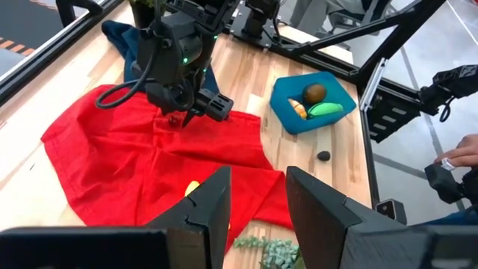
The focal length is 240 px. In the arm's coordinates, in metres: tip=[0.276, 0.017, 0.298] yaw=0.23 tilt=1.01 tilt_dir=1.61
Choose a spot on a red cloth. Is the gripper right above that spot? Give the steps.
Red cloth: pixel (128, 160)
Going straight down, the gripper lands: below the image
Gap right in the image: about -0.122 m
Gap up in the image: about 0.163 m
Image right, in the arm's axes = (cos(yaw), sin(yaw)) = (cos(0.23), sin(0.23)) = (0.974, 0.228)
Image up, in the arm's axes = (-sin(yaw), cos(yaw)) = (-0.228, 0.974)
Move = gap right * image right + gap up * image up = -0.122 * (0.974, 0.228) + 0.163 * (-0.228, 0.974) = (-0.156, 0.131) m
Target = tip + move = (0.276, 0.017) + (-0.156, 0.131) = (0.120, 0.148) m
Distance to move = sqrt((-0.156)^2 + 0.131^2) = 0.204 m
Lined up (within 0.02 m)? 0.204 >= 0.02, so no
